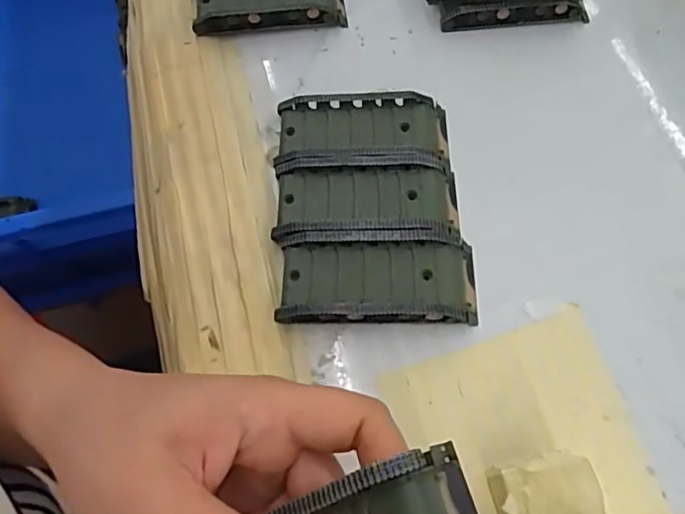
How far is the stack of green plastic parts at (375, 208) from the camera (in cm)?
32.0
